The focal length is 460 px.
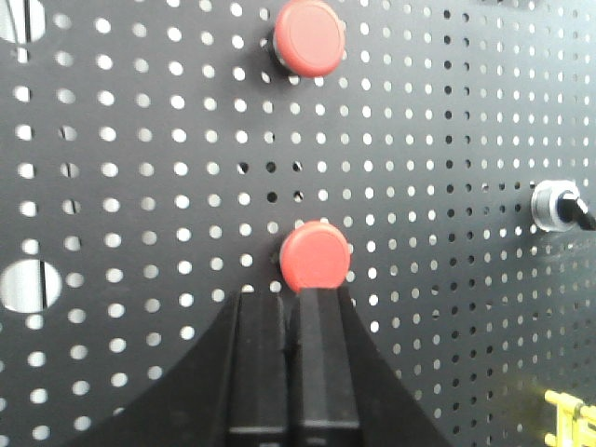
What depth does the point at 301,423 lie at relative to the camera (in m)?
0.070

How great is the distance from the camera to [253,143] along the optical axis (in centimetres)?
23.6

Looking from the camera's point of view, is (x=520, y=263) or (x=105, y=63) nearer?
(x=105, y=63)

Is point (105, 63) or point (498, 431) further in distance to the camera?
point (498, 431)

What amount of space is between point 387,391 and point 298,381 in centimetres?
1.5

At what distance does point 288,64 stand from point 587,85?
271 mm

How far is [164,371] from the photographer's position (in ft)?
0.725

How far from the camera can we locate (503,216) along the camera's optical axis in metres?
0.324

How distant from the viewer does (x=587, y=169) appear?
1.214 ft

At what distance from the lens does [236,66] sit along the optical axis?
23.1 cm

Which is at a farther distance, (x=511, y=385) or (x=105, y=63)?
(x=511, y=385)

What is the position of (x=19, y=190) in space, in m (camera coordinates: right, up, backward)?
(-0.111, 0.005, -0.190)

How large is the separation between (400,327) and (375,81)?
0.151 m

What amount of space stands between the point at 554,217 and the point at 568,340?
11.4 centimetres

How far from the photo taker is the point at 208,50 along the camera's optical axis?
224mm

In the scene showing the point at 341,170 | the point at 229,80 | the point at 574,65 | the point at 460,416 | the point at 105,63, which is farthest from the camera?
the point at 574,65

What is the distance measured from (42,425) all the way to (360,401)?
182 mm

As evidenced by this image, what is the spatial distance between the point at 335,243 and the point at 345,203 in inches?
1.36

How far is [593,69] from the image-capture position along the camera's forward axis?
36.3 cm

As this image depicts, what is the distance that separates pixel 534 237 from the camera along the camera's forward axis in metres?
0.339

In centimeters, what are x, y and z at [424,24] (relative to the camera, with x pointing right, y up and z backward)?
(8.4, 10.9, -28.3)

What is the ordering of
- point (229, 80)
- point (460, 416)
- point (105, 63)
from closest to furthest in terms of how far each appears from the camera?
point (105, 63), point (229, 80), point (460, 416)

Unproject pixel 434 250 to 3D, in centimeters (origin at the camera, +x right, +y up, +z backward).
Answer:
(9.4, -3.0, -29.5)
